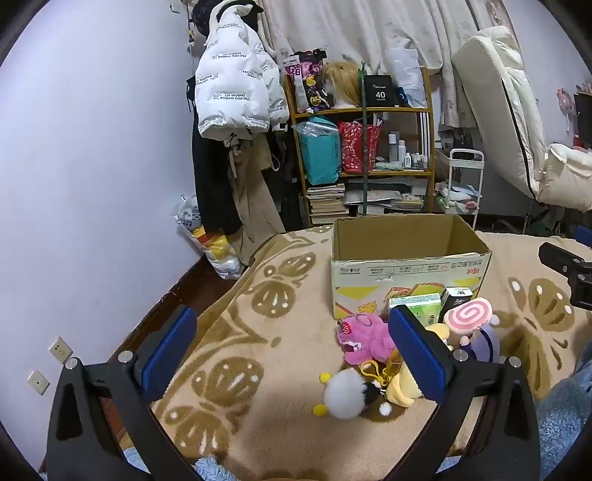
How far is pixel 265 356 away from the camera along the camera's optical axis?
1.050 ft

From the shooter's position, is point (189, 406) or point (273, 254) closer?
point (189, 406)

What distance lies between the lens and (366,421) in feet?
0.648

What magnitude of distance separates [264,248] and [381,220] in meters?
0.365

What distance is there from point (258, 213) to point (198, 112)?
61.6 cm

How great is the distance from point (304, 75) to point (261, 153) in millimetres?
448

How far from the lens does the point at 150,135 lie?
0.877 metres

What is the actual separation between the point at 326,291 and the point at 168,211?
0.960 m

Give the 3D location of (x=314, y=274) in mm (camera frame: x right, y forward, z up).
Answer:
(46, 471, -69)

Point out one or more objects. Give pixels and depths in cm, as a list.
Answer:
- pink plush (361,339): 26.8 cm
- white pom-pom toy (342,398): 20.5 cm
- white puffer jacket (229,85): 65.9 cm

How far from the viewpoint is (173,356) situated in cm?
7.5

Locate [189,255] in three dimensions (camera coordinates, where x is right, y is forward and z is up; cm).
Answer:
(-58.6, 120.6, -8.1)

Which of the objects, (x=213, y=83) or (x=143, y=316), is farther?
(x=143, y=316)

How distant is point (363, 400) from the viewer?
19.9 cm

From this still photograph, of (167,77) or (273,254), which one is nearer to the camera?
(273,254)

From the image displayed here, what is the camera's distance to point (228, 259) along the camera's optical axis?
118.2 centimetres

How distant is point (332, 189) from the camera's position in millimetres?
1121

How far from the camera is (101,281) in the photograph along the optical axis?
2.314 ft
